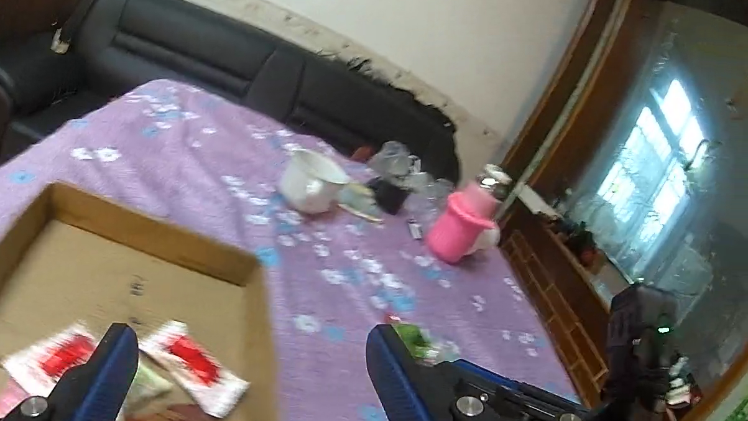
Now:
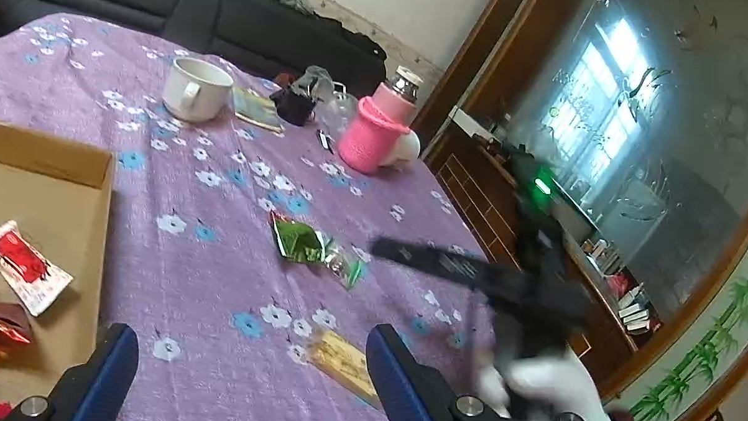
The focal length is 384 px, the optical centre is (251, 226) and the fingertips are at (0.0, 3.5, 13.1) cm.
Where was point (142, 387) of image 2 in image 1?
out of view
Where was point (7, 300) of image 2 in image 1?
[182, 401]
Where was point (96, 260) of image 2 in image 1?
[261, 364]
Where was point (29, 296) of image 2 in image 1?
[205, 398]
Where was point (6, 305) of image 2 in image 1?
[184, 406]
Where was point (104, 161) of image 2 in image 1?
[252, 264]
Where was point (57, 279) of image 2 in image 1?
[231, 383]
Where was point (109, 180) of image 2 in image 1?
[260, 284]
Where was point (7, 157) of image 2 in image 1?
[152, 248]
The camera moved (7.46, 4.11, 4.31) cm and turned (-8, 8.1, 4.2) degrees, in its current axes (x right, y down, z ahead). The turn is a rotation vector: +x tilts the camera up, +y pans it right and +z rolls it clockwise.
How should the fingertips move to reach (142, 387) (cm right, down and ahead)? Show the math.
Match in image 1: out of view, so can't triangulate
Depth: about 20.4 cm
Right of the camera: about -6.4 cm
Down from the camera: about 9.4 cm
From the fingertips = (right, down, depth) - fingertips = (-6.4, 9.4, 20.4) - (0.0, 3.5, 13.1) = (-6.4, 5.9, 7.3) cm
Between the fingers? no
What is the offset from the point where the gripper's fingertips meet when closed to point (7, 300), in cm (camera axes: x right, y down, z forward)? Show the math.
Match in image 1: (182, 401)
Lens distortion: too large to triangulate
Depth: about 19.4 cm
Right of the camera: about -14.7 cm
Down from the camera: about 4.4 cm
From the fingertips = (right, down, depth) - fingertips = (-14.7, 4.4, 19.4) - (0.0, 3.5, 13.1) = (-14.7, 0.9, 6.3) cm
Between the fingers? no
